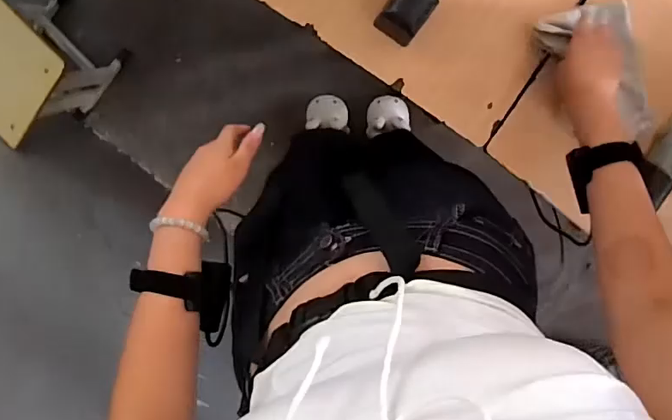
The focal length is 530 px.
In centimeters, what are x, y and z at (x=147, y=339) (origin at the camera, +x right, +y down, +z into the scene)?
(-15.6, 11.3, 41.6)

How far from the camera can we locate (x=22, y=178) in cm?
94.5

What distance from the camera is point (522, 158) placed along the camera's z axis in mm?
618

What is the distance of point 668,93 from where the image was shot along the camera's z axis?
22.82 inches

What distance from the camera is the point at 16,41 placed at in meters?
0.912

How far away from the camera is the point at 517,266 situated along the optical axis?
46.3 centimetres

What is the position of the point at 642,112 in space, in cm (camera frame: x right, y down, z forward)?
(39.1, -10.9, 58.3)

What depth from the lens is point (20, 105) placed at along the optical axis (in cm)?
94.7

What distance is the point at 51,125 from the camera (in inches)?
45.61

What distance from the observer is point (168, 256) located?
17.66 inches

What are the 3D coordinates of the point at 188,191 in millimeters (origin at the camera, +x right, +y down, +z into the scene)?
(-140, -16, 490)

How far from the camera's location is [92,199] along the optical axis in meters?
1.074
